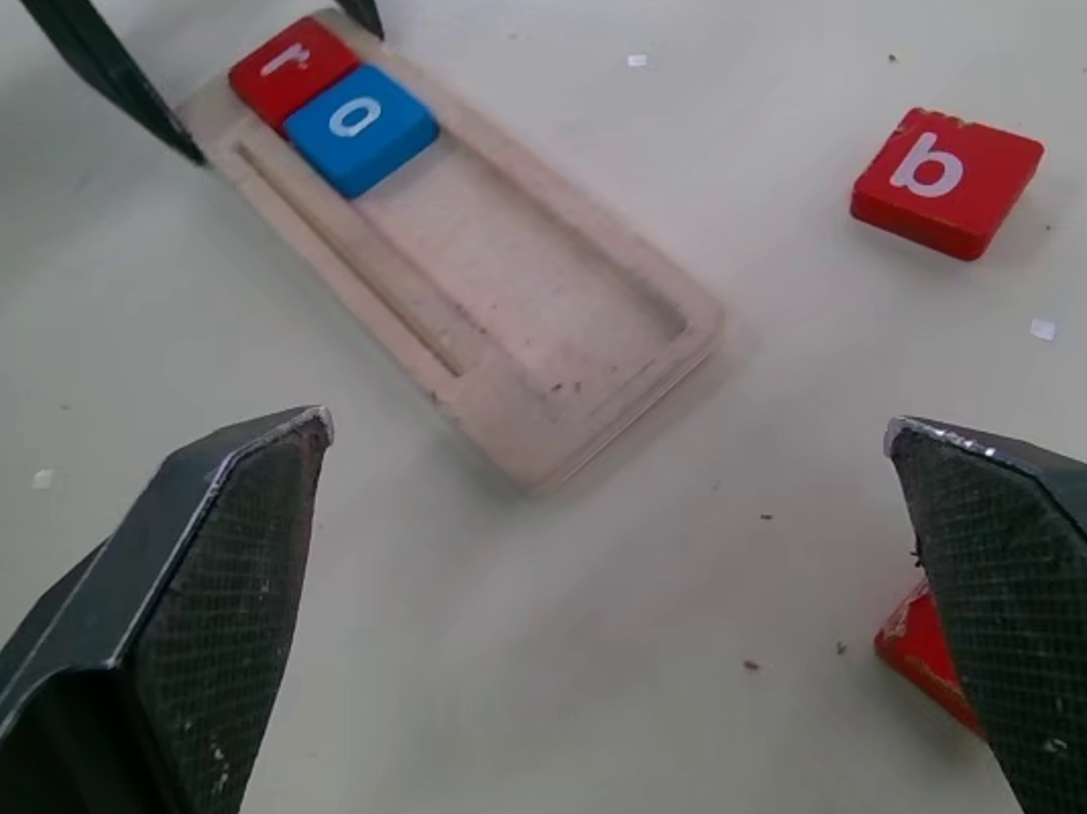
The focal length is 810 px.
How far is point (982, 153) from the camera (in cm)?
17.2
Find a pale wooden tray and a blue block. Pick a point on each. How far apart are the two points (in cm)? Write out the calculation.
Pale wooden tray: pixel (532, 312), depth ≈ 18.6 cm
Blue block: pixel (363, 129), depth ≈ 21.9 cm
Gap in the image plane ≈ 7.0 cm
Depth gap = 21.9 − 18.6 = 3.3 cm
Total distance = √(gap in the image plane² + depth gap²) = √(7.0² + 3.3²) = 7.7 cm
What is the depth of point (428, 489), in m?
0.165
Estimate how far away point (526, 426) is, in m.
0.166
